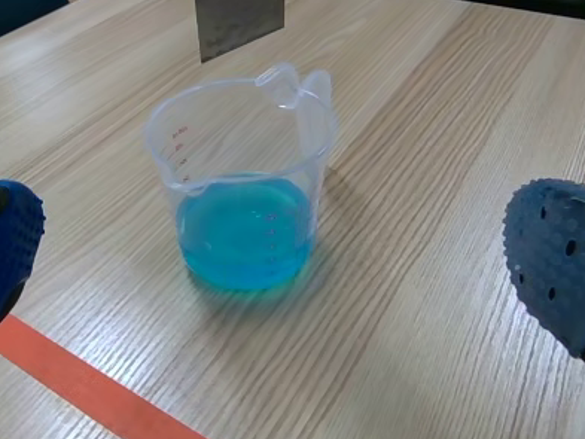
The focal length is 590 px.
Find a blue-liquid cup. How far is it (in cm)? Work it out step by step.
Pixel: (241, 146)
Endpoints: (230, 80), (284, 282)
Apparent size = √((284 - 230)² + (282 - 80)²) = 209 px
Real size ≈ 11.2 cm
Depth = focal length · real size / apparent size = 590 · 11.2 / 209 = 31.6 cm
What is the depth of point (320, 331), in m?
0.29
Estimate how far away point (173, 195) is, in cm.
27.8
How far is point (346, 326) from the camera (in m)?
0.29
